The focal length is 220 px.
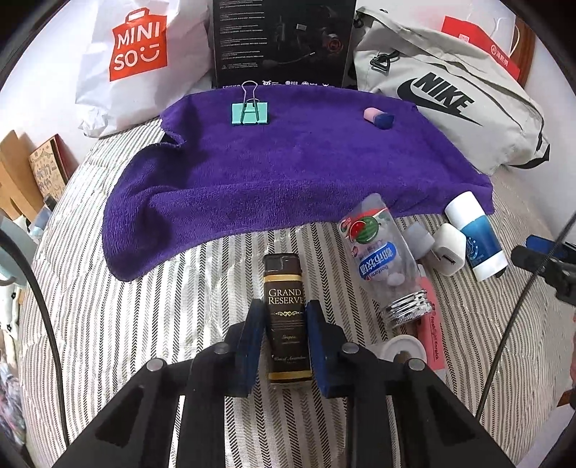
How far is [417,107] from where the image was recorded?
247 mm

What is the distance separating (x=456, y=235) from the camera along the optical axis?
0.442ft

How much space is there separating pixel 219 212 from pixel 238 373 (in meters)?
0.10

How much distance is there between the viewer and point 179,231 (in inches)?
5.50

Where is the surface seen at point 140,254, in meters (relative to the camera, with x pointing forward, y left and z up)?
(0.123, 0.095, -0.003)

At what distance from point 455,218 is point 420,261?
0.189ft

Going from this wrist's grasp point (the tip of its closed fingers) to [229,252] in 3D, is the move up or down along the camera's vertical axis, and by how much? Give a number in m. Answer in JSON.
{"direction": "up", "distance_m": 0.033}

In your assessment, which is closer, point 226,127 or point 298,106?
point 226,127

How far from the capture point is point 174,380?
0.202ft

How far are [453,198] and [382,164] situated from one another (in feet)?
0.27

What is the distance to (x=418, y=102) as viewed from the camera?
0.24 m

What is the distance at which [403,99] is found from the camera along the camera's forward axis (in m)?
0.26

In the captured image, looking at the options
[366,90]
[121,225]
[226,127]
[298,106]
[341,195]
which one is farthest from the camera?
[366,90]

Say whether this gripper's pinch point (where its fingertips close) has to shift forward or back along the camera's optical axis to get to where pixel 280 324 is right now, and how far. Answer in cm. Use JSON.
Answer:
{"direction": "back", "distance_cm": 1.9}

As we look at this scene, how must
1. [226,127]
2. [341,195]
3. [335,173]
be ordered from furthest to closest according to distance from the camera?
[226,127] > [335,173] > [341,195]

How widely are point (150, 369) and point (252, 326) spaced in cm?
4.9

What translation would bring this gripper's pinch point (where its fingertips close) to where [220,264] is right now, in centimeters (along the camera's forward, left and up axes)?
(1.1, 4.2, 2.5)

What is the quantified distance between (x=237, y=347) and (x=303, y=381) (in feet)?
0.16

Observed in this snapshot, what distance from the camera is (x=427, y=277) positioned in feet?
0.47

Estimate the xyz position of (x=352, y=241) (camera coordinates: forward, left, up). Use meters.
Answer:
(0.138, -0.044, 0.005)

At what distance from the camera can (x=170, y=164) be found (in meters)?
0.15

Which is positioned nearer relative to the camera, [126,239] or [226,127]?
[126,239]

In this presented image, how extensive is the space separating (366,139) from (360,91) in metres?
0.10

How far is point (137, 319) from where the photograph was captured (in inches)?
4.63

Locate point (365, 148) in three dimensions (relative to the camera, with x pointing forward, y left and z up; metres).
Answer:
(0.214, -0.089, 0.111)

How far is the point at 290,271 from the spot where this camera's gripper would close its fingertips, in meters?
0.02

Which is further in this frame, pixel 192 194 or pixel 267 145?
pixel 267 145
